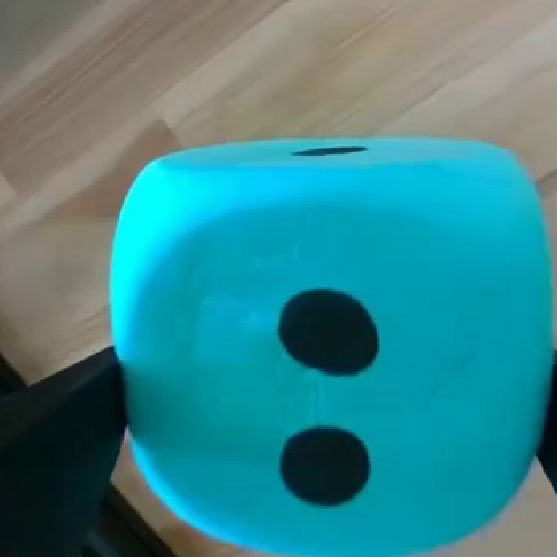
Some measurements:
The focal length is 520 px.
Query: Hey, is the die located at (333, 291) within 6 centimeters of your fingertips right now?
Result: yes
